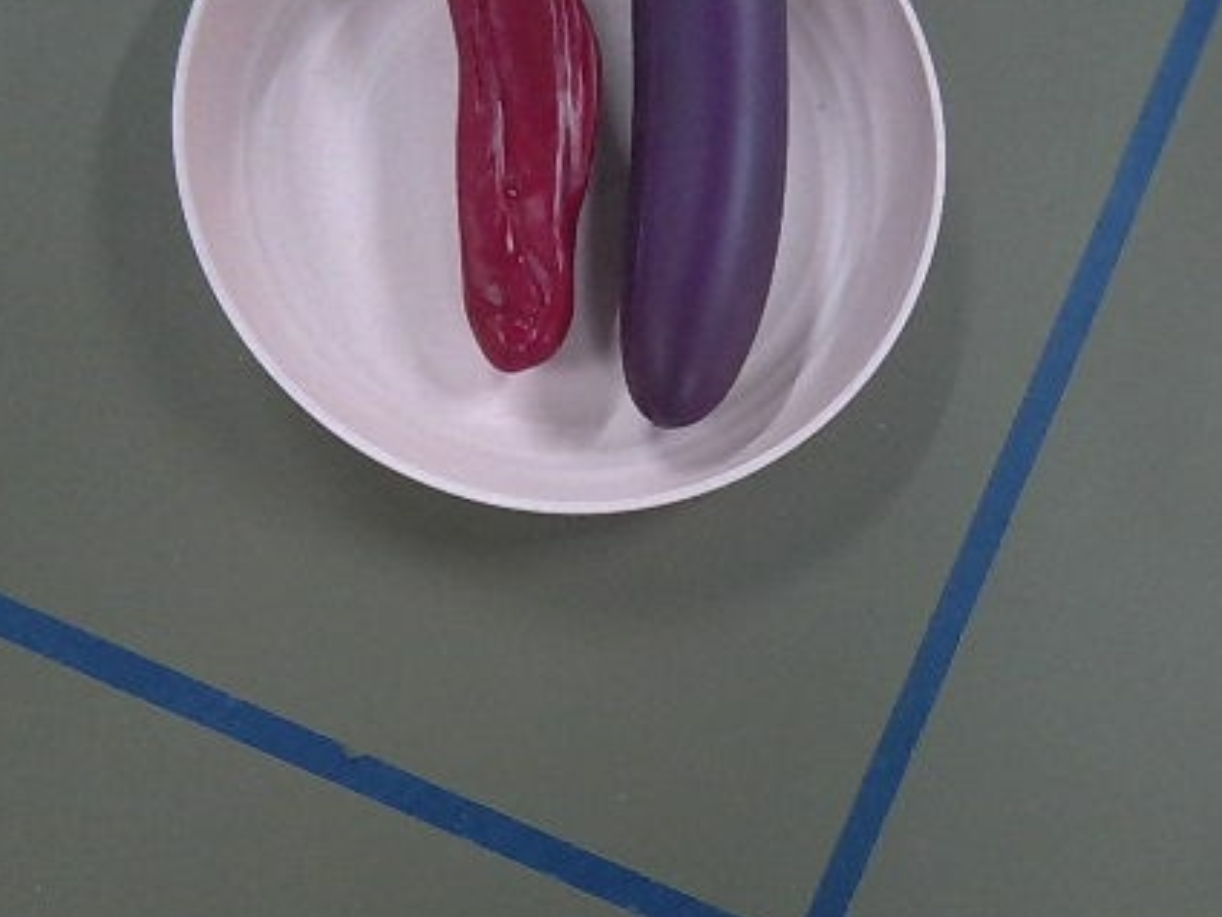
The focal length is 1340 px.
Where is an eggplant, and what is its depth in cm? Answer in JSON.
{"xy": [707, 188], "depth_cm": 32.5}
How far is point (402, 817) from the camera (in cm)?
35.2
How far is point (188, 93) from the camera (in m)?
0.33
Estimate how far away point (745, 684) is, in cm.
36.6
